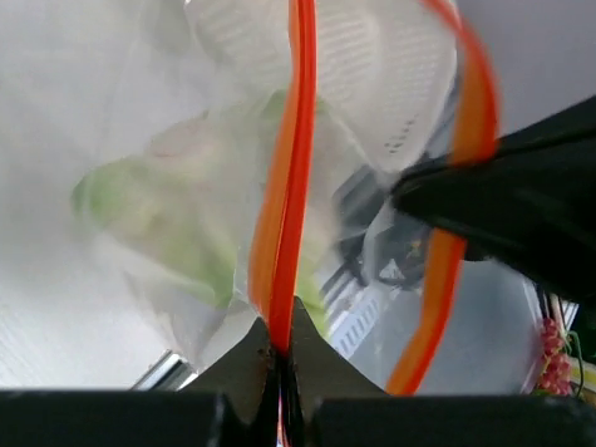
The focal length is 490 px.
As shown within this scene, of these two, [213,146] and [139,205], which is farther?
[213,146]

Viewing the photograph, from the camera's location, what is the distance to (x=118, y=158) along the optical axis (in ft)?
1.157

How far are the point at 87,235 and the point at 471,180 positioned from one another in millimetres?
258

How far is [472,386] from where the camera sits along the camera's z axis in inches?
28.49

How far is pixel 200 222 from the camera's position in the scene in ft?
1.280

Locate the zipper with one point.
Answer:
(291, 131)

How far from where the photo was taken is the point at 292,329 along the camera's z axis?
0.376 feet

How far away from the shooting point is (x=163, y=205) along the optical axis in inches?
14.62

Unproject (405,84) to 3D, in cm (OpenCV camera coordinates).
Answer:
(11.4, -14.9, 53.5)

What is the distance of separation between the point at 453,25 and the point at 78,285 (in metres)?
0.456

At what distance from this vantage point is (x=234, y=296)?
40.0 cm

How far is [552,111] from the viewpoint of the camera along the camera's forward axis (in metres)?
0.721

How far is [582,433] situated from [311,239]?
0.461m

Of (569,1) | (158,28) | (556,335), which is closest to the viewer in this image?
(158,28)

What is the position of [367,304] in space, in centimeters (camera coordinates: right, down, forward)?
(7.6, 9.0, 55.0)

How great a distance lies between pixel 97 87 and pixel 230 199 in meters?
0.131

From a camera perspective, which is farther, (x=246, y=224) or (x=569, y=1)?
(x=569, y=1)

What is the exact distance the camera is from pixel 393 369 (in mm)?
585
